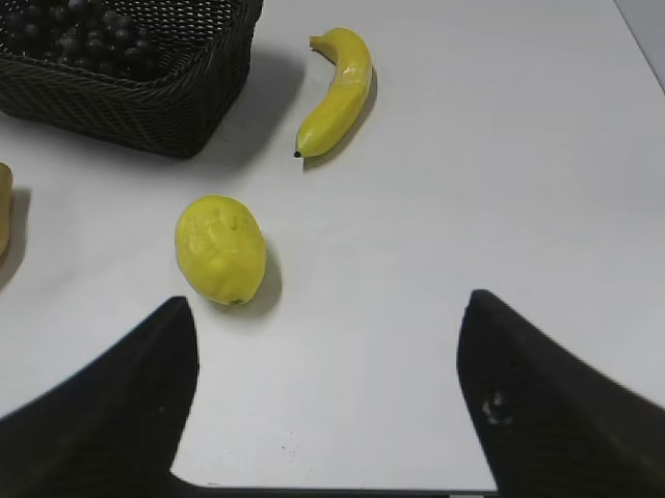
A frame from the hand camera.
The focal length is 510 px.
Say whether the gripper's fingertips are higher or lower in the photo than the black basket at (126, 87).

lower

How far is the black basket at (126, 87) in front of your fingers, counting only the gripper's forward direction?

29.8 centimetres

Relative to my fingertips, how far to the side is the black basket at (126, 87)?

left: 14.6 centimetres

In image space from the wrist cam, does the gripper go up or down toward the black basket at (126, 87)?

up

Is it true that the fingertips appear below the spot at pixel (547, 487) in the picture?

no

